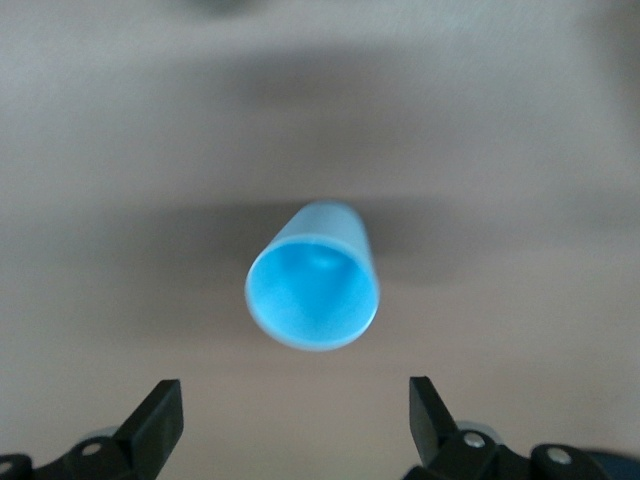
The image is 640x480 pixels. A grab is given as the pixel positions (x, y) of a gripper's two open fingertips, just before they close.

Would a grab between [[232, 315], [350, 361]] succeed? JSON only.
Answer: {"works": false, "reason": "misses"}

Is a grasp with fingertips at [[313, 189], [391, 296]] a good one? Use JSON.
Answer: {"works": true}

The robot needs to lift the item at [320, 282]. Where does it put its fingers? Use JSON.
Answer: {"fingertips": [[248, 256], [384, 294]]}

